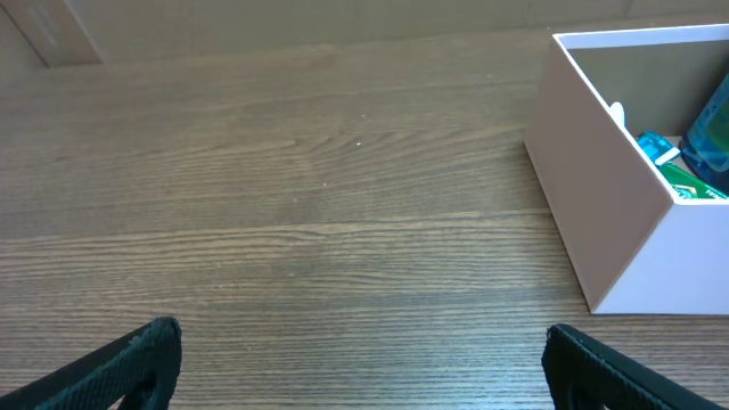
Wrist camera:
Q1. How far is the green soap packet near 691,188 from the end effector fingertips?
A: 18 in B: 12 in
A1. B

